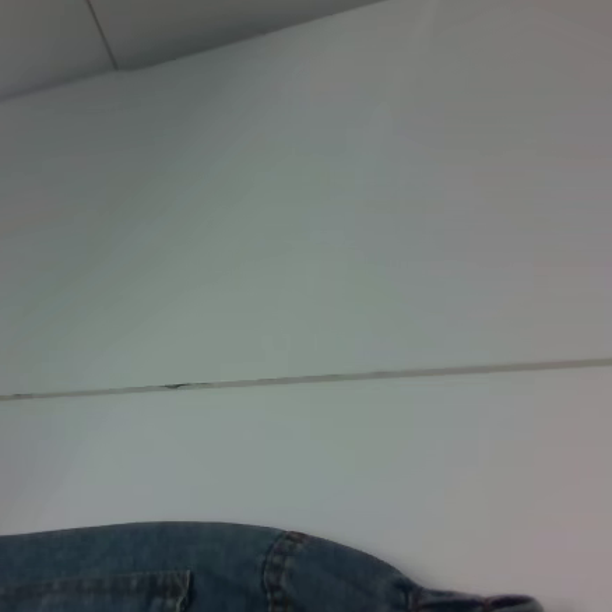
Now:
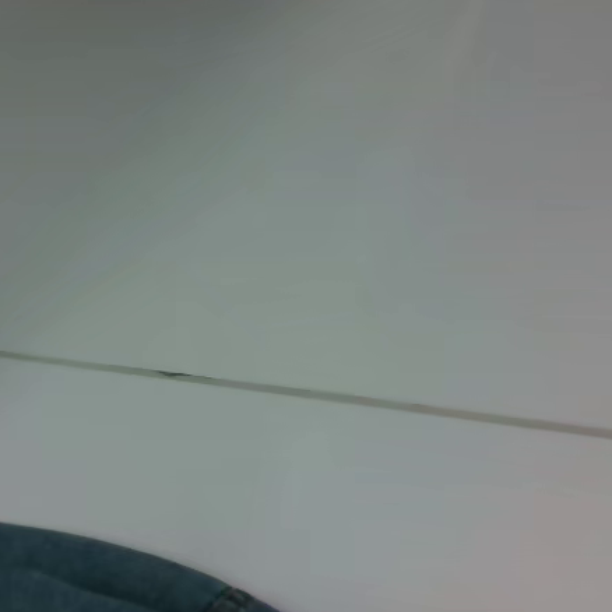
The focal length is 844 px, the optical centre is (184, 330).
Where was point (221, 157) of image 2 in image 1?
[205, 202]
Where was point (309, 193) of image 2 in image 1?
[281, 218]
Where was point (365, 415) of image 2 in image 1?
[335, 387]
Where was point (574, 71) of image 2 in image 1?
[506, 71]
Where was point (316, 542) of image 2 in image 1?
[298, 493]
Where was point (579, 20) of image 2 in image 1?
[509, 25]
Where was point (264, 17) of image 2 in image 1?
[236, 77]
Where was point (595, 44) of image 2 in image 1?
[524, 43]
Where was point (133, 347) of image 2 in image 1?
[141, 370]
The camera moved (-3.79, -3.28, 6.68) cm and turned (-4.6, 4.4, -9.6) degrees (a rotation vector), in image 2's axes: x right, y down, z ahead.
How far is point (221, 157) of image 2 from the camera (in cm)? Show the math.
Match in image 1: (205, 202)
Lens distortion: small
Corrected for the turn = (205, 202) rotated by (4.6, -4.4, 9.6) degrees = (167, 132)
Parallax in x = 167 - 221 = -54 px
Pixels from centre = 167 - 184 = -17 px
Depth = (focal length · move right - pixels from centre · move ahead) / parallax = (844 · (-3.79) - (-17) · 6.68) / (-54) = (-3198.76 - (-113.56)) / (-54) = -3085.2 / (-54) = 57.1 cm
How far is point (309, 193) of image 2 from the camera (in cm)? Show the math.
Match in image 1: (281, 218)
Lens distortion: small
Corrected for the turn = (281, 218) rotated by (4.6, -4.4, 9.6) degrees = (240, 162)
Parallax in x = 240 - 309 = -69 px
Pixels from centre = 240 - 184 = 56 px
Depth = (focal length · move right - pixels from centre · move ahead) / parallax = (844 · (-3.79) - 56 · 6.68) / (-69) = (-3198.76 - 374.08) / (-69) = -3572.84 / (-69) = 51.8 cm
